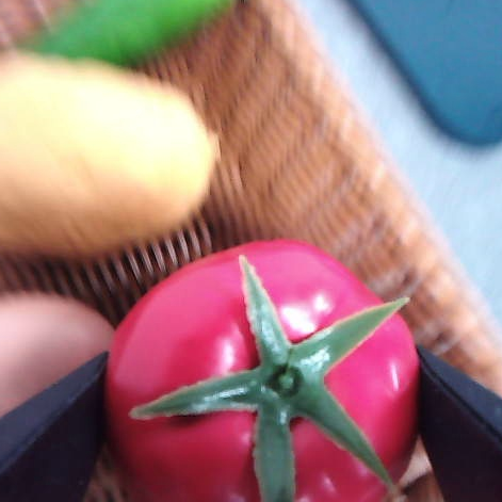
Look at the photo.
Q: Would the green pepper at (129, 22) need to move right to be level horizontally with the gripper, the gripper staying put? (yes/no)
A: Yes.
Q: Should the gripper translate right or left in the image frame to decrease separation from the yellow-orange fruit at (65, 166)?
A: Left.
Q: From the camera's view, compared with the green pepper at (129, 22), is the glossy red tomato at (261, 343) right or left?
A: Right.
